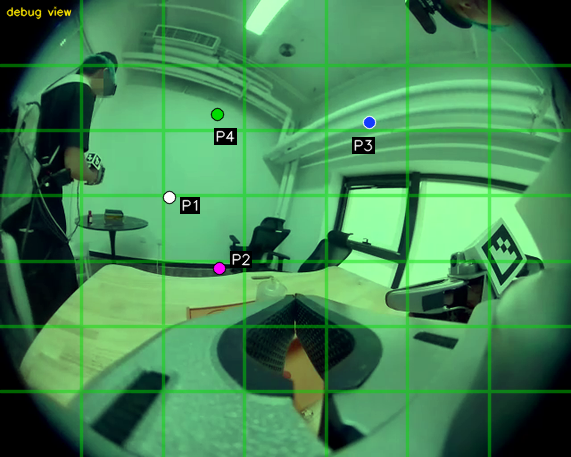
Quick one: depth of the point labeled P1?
About 1.45 metres.
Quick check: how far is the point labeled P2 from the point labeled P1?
About 1.29 metres.
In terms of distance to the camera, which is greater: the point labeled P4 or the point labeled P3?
The point labeled P4.
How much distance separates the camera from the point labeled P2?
About 2.00 metres.
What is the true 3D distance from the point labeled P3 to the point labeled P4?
About 2.09 metres.
